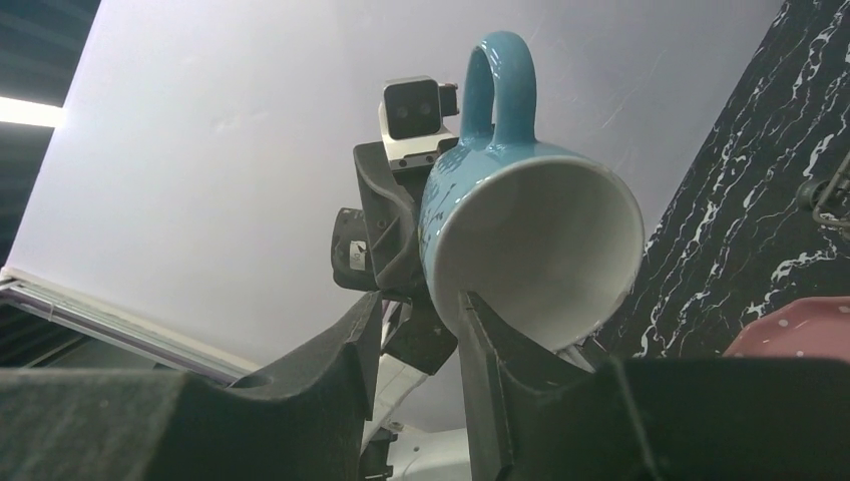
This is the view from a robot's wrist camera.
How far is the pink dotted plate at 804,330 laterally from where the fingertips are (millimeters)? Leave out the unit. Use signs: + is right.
+340
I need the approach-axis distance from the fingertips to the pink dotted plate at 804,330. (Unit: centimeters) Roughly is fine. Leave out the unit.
10
